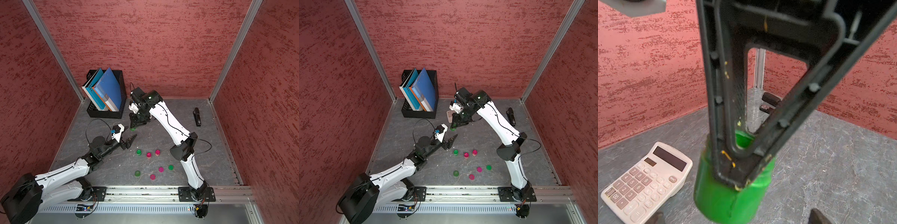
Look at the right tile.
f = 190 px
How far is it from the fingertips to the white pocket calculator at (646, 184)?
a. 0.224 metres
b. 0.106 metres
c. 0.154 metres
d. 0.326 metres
d
